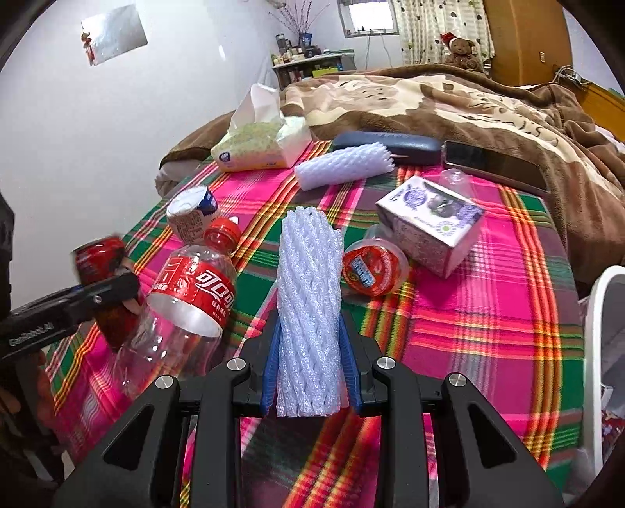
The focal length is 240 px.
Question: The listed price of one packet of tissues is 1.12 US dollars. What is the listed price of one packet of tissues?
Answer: 1.12 US dollars

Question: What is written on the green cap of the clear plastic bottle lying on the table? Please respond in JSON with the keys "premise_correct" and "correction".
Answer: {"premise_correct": false, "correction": "The cap of the clear plastic bottle is red, not green."}

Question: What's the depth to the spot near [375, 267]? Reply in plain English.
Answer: Close to 15cm.

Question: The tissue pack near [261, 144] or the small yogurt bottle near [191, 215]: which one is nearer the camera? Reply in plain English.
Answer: Closer: the small yogurt bottle

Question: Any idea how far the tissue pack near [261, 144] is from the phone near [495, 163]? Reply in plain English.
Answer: I get 32cm.

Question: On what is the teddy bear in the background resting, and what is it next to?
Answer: The teddy bear is sitting at the far end of the bed, next to the patterned curtain.

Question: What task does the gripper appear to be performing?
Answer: The gripper appears to be grasping or handling a roll of white, bubbly foam-like material above a cluttered table.

